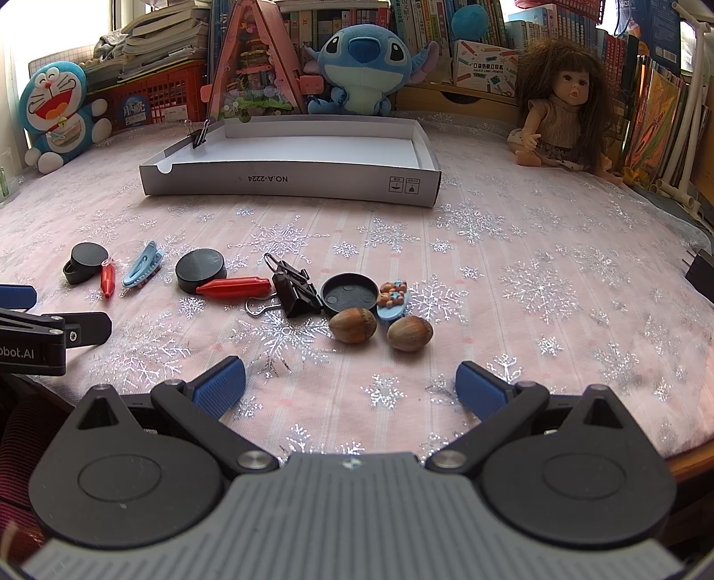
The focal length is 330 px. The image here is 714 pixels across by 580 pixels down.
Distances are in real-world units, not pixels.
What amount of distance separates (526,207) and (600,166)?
28.4 centimetres

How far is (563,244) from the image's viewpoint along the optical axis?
25.5 centimetres

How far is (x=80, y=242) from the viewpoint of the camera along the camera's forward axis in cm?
23.6

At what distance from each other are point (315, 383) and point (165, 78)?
2.256 feet

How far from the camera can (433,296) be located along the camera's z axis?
0.199m

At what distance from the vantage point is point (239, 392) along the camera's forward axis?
134 mm

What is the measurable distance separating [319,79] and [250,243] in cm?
38.6

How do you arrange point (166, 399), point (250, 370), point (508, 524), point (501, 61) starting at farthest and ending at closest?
point (501, 61) → point (250, 370) → point (166, 399) → point (508, 524)

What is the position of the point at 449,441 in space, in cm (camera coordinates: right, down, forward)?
(4.1, 6.7, 12.7)

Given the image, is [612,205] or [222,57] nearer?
[612,205]

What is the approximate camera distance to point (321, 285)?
0.203 m

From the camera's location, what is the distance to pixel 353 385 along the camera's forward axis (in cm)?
14.9

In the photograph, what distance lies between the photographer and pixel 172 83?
1.695 ft

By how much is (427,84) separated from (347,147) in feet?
0.810

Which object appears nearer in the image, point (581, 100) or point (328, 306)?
point (328, 306)

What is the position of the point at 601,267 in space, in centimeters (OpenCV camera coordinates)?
(21.6, -1.5, 23.0)

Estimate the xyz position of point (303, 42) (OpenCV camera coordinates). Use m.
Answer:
(-0.095, -0.461, 0.509)

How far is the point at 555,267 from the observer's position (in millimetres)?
228

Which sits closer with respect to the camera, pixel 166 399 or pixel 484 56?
pixel 166 399

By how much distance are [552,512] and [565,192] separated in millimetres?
427

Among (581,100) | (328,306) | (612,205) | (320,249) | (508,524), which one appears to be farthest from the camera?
(581,100)

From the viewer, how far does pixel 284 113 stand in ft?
1.582

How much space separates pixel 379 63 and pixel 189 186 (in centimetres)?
32.9
